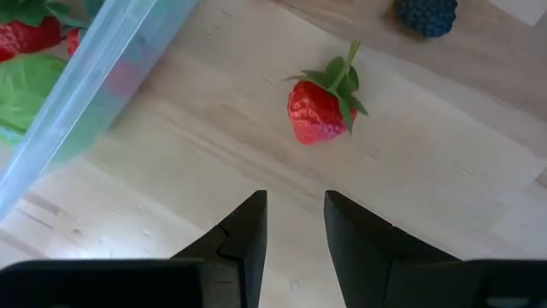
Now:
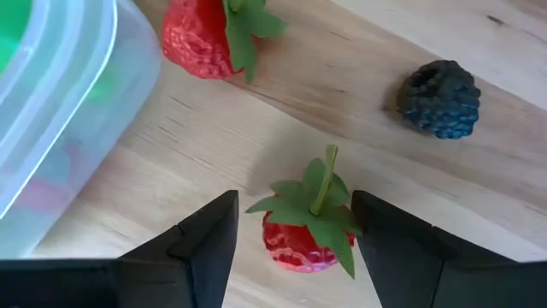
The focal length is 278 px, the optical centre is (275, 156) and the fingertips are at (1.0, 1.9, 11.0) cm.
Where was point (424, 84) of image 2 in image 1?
out of view
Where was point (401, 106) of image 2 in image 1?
[396, 11]
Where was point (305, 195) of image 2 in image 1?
[325, 79]
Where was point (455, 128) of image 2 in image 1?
[436, 25]
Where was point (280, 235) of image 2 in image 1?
[304, 100]
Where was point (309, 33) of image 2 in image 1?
out of view
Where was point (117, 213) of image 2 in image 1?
[170, 102]
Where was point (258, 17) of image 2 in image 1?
out of view
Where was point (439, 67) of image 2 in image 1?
out of view
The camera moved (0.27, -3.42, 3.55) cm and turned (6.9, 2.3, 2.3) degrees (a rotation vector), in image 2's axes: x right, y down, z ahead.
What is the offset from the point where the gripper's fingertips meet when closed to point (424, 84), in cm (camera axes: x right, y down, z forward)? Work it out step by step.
Same point in image 1: out of view, so can't triangulate
Estimated depth ≈ 9.1 cm
Right of the camera = (x - centre x) * depth / focal length = (424 - 275) * 9.1 / 278 = 4.9 cm
Down from the camera = (y - centre y) * depth / focal length = (84 - 156) * 9.1 / 278 = -2.4 cm
From the fingertips = (right, down, depth) - fingertips = (4.9, -2.4, 9.1) - (1.0, 1.9, 11.0) = (3.9, -4.3, -1.9) cm
Would closing now pinch that exact spot? no
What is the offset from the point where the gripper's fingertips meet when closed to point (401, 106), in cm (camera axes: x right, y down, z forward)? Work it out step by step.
Same point in image 1: (396, 11)
Lens distortion: small
With the camera's turn undone = (396, 11) rotated by (-6.9, -2.3, -2.3) degrees = (372, 49)
Parallax in y = 49 - 106 = -57 px
Pixels from centre = 49 - 156 = -107 px
Depth = (focal length * move down - pixels from centre * move ahead) / parallax = (278 * (-3.42) - (-107) * 3.55) / (-57) = (-950.76 - (-379.85)) / (-57) = -570.91 / (-57) = 10.0 cm
Right of the camera = (x - centre x) * depth / focal length = (401 - 275) * 10.0 / 278 = 4.5 cm
Down from the camera = (y - centre y) * depth / focal length = (106 - 156) * 10.0 / 278 = -1.8 cm
From the fingertips = (right, down, depth) - fingertips = (4.5, -1.8, 10.0) - (1.0, 1.9, 11.0) = (3.5, -3.7, -1.0) cm
Would closing now pinch that exact spot? no
